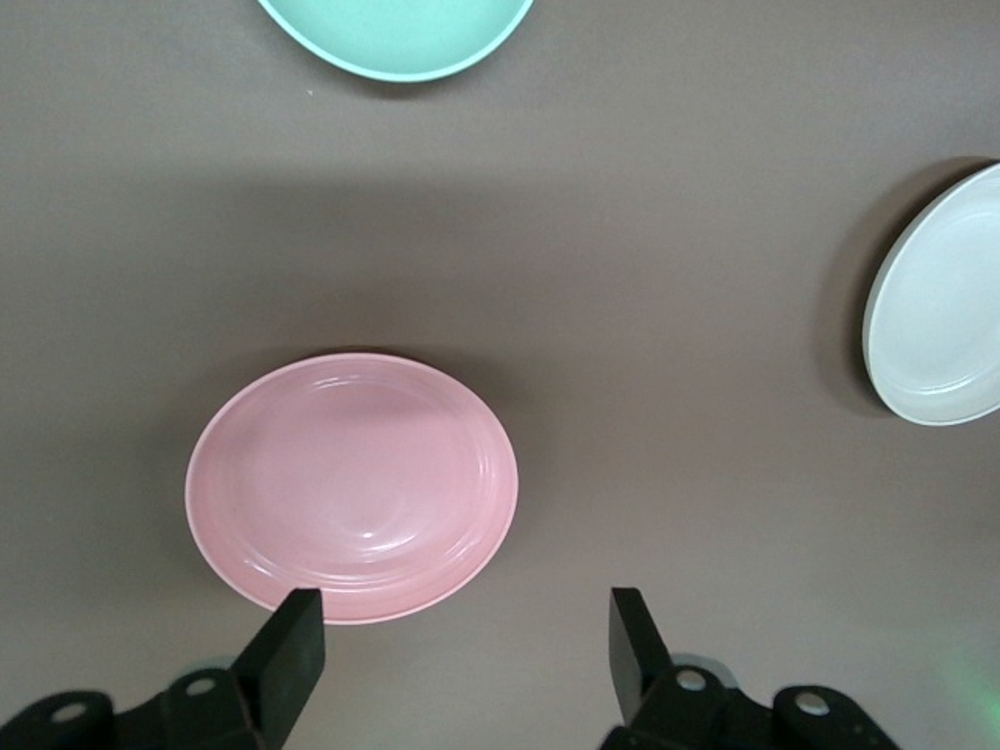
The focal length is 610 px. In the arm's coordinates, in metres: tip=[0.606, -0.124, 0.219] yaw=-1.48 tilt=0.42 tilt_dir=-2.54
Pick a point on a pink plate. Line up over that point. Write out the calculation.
Pink plate: pixel (355, 475)
Spot straight below the gripper: (404, 326)
Offset right in the picture: about -0.041 m
Offset up in the picture: about -0.096 m
Picture right, in the arm's axes = (cos(yaw), sin(yaw)) = (cos(-1.48), sin(-1.48)) = (0.091, -0.996)
Picture up, in the arm's axes = (-sin(yaw), cos(yaw)) = (0.996, 0.091)
Move = offset right * picture right + offset up * picture up = -0.041 * (0.091, -0.996) + (-0.096) * (0.996, 0.091) = (-0.099, 0.032) m
Goal = tip + move = (0.606, -0.124) + (-0.099, 0.032) = (0.507, -0.092) m
Length of the move = sqrt((-0.099)^2 + 0.032^2) = 0.104 m
Lined up to begin with (within 0.02 m)? 0.104 >= 0.02, so no
